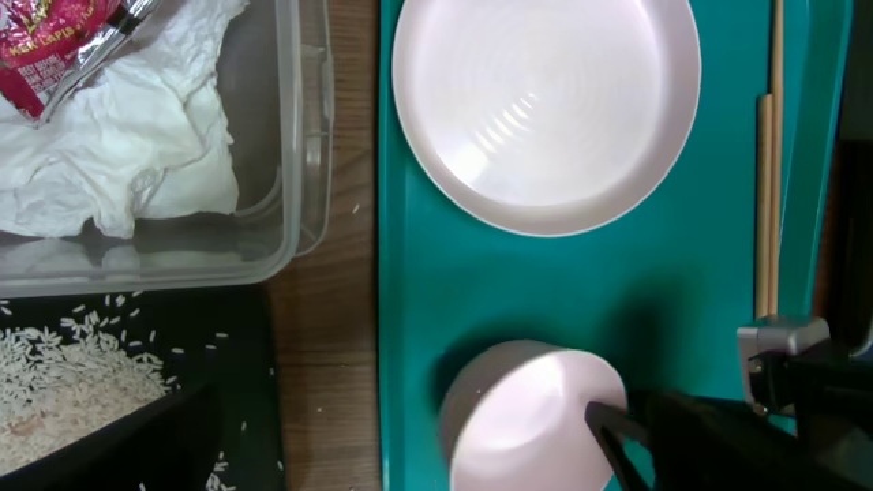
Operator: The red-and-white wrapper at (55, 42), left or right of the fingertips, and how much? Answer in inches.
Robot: Left 7.0 inches.
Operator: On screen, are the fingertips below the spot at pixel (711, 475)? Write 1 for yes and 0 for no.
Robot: 0.
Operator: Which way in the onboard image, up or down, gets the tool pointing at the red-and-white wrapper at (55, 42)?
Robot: Up.
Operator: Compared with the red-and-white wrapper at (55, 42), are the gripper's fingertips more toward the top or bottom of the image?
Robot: Bottom.
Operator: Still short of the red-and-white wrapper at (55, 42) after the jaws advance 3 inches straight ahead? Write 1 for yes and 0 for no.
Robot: 1
